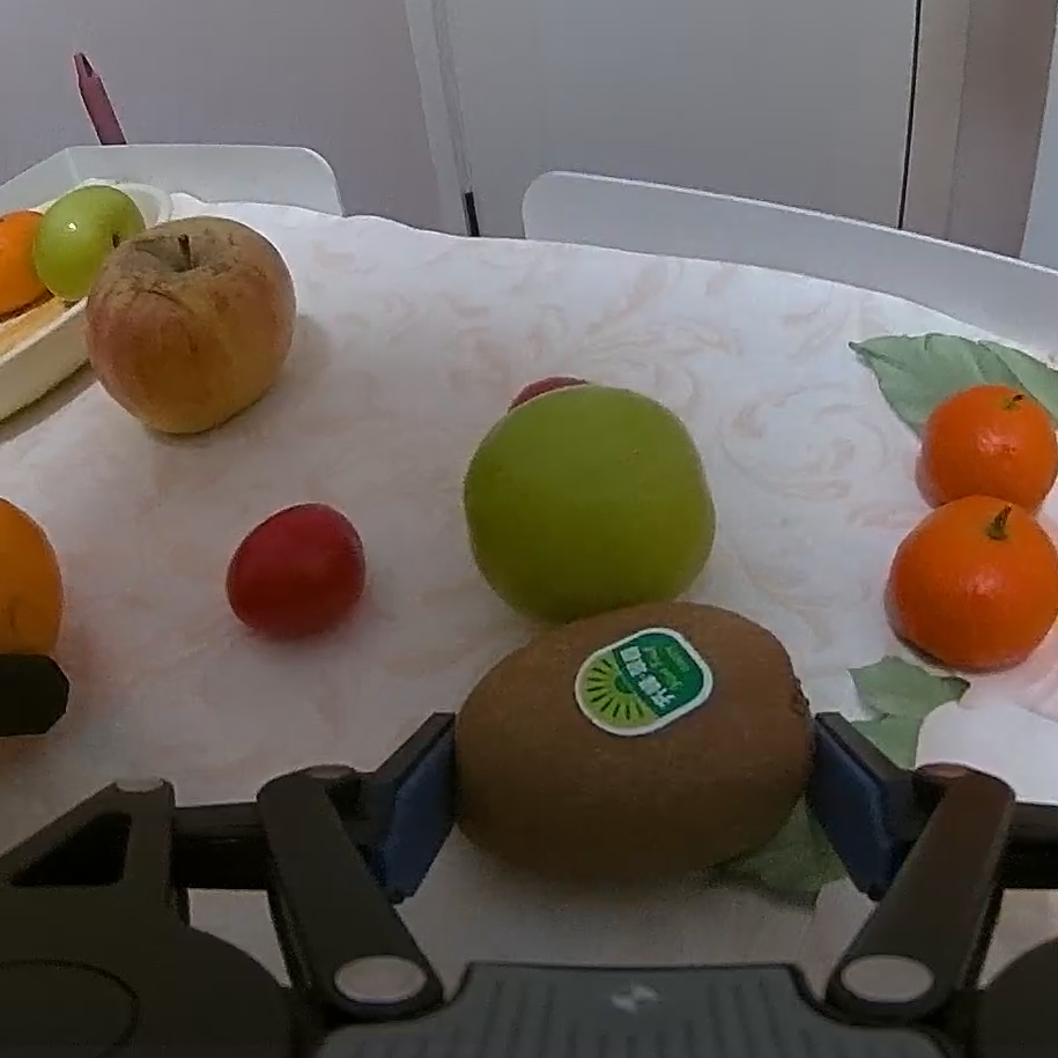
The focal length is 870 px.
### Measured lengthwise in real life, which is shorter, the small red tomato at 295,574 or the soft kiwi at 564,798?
The small red tomato.

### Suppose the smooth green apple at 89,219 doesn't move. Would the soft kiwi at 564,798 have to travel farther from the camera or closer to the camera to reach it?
Farther.

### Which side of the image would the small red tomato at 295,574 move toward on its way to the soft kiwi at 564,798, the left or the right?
Right.

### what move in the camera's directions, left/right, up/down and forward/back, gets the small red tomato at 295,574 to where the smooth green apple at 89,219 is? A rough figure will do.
6 in to the left, 6 in up, 5 in forward.

